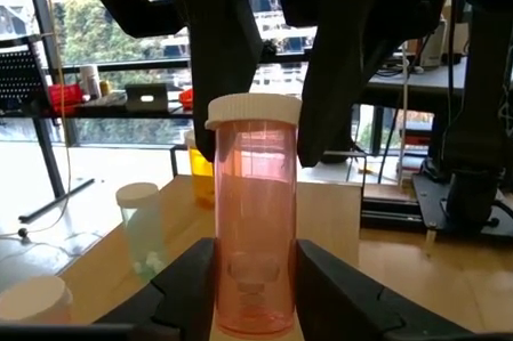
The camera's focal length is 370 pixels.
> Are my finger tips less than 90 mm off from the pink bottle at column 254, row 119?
yes
